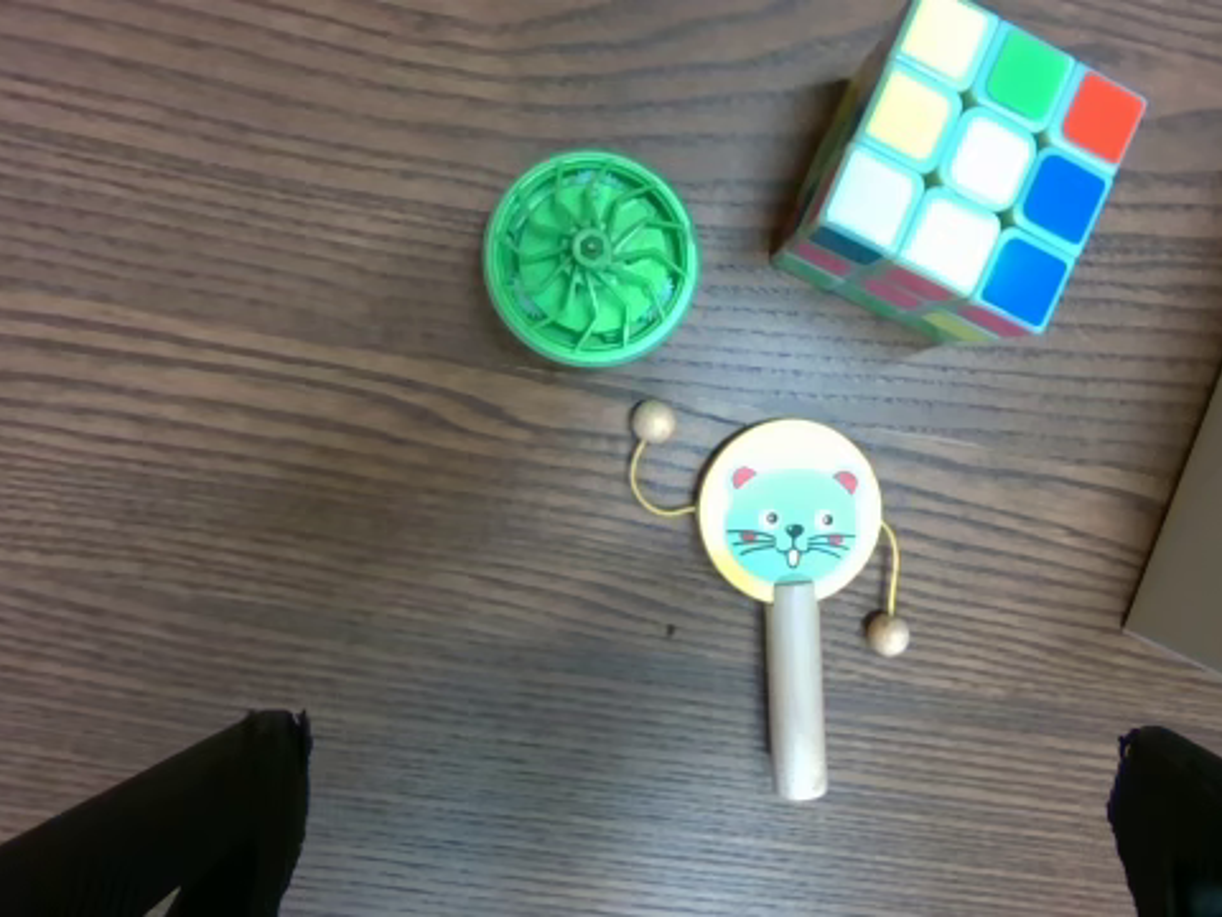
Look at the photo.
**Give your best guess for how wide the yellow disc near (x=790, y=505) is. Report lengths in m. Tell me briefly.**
0.049 m or so.

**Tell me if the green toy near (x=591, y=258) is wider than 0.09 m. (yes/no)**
No.

